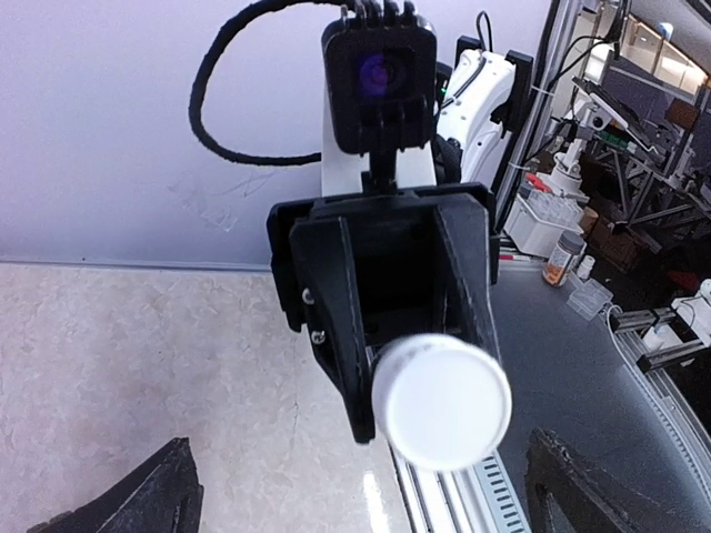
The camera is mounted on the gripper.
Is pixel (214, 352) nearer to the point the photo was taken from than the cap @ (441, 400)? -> No.
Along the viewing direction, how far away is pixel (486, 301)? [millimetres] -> Approximately 118 mm.
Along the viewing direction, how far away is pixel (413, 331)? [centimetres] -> 17.1 cm, roughly.
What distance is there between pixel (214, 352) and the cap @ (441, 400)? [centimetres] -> Straight line: 44.3 cm.
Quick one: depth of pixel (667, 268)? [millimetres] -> Close to 1921 mm.
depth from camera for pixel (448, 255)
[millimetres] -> Maybe 130 mm.
